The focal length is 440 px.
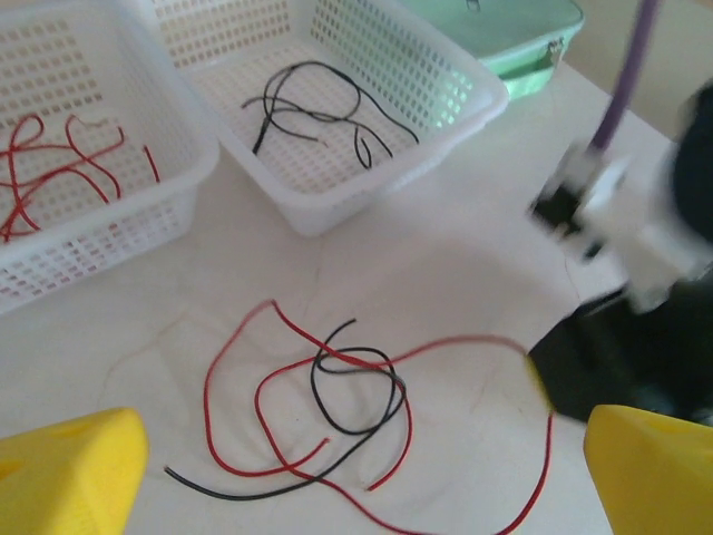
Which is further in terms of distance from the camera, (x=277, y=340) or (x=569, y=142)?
(x=569, y=142)

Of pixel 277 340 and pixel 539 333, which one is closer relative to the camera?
pixel 277 340

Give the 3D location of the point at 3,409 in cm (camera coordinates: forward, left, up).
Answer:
(31.8, 25.9, -10.5)

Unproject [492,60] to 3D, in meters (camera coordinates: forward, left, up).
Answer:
(0.475, -0.148, 0.225)

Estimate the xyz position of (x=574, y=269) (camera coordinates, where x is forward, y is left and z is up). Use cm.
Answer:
(44.8, -22.3, -0.2)

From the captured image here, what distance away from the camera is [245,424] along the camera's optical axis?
334 millimetres

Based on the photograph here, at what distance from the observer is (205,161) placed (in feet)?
1.052

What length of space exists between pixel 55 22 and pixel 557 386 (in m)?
0.512

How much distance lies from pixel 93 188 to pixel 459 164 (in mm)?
384

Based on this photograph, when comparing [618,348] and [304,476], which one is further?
[304,476]

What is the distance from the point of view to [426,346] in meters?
0.385

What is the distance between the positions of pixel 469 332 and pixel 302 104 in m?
0.325

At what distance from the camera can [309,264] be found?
0.412m

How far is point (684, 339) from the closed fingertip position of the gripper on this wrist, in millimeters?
149

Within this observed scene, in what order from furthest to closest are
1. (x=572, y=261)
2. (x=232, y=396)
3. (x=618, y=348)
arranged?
(x=572, y=261) > (x=232, y=396) > (x=618, y=348)

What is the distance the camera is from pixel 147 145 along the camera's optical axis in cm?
44.3

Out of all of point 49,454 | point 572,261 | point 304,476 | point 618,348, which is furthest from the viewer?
point 572,261

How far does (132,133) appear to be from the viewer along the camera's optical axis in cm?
45.4

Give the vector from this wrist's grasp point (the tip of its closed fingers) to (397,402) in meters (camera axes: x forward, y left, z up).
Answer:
(0.262, -0.031, -0.076)

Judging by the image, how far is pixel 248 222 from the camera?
0.428m

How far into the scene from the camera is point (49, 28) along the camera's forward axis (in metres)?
0.404

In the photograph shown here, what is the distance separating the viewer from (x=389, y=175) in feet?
1.135

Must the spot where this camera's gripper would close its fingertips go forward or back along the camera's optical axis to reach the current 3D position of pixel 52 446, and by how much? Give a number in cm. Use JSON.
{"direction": "back", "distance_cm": 1.9}

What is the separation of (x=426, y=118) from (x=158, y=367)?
37.4 centimetres

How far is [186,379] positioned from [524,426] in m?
0.276

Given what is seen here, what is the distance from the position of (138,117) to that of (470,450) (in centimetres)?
44.3

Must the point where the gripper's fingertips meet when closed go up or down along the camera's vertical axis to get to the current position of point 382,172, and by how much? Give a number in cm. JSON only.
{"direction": "up", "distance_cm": 10.9}
